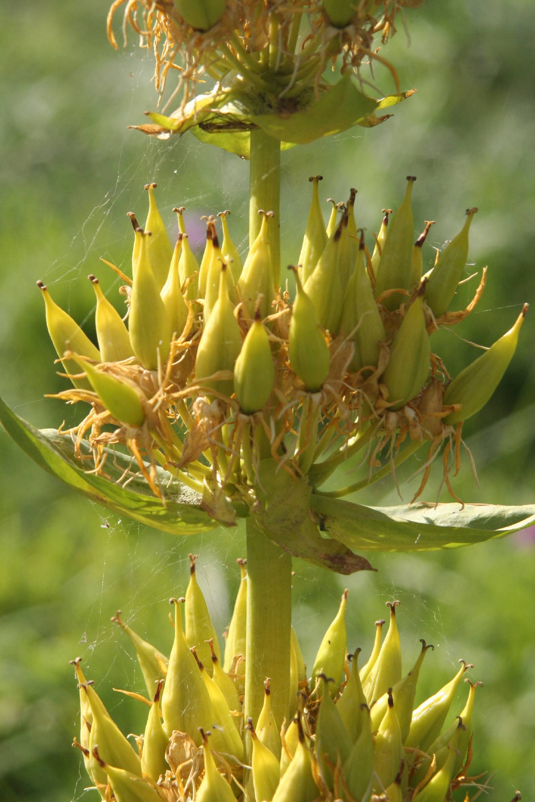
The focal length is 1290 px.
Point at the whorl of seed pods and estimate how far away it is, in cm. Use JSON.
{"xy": [279, 352], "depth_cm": 31.8}
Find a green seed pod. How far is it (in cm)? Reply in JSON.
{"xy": [362, 316], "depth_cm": 31.7}
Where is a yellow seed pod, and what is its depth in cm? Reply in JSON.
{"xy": [148, 313], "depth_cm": 31.8}
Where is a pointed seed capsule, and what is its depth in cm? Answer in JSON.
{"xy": [397, 252], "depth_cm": 32.9}
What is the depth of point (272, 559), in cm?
34.8
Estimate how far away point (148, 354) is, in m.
0.32
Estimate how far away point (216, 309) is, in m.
0.31
